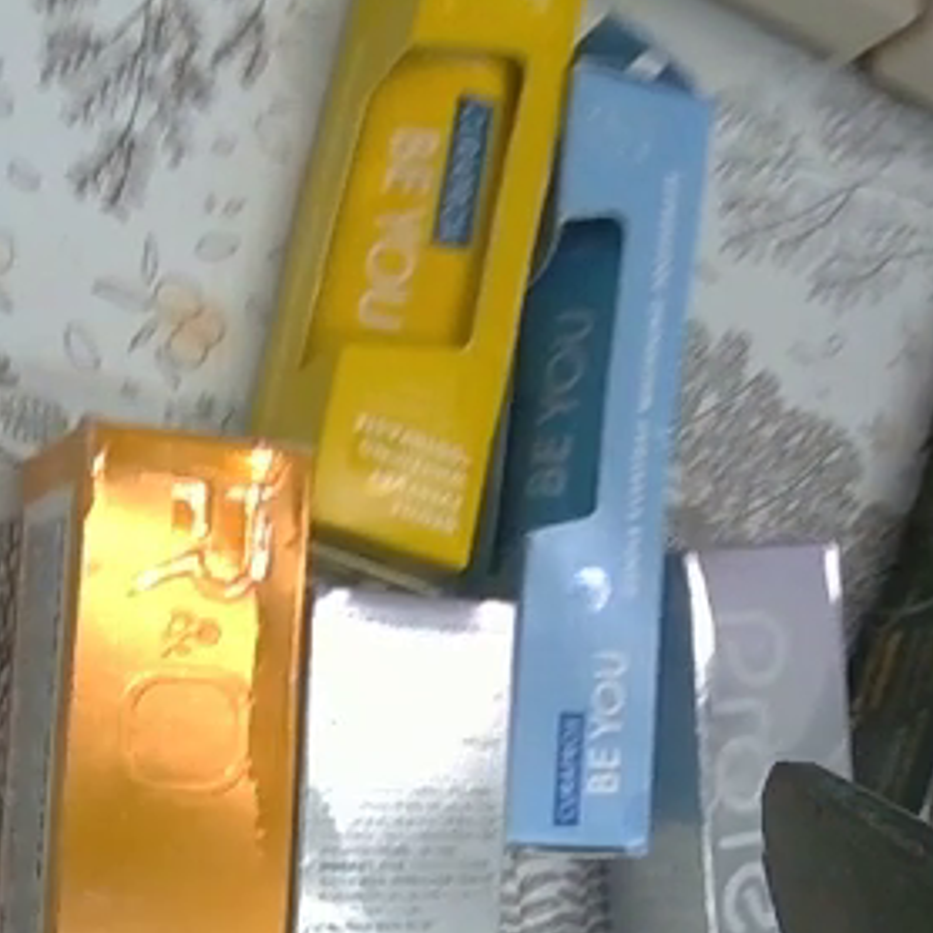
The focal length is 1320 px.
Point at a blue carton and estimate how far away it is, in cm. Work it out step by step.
Pixel: (582, 508)
Edge pixels: (557, 846), (629, 27)
Span in pixels = sqrt((629 - 557)**2 + (846 - 27)**2) = 822 px
Physical span ~ 17.0 cm
Distance = focal length * physical span / span in pixels = 1320 * 17.0 / 822 = 27.3 cm
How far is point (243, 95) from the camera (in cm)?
27.2
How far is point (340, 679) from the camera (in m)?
0.238
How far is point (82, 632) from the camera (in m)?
0.208
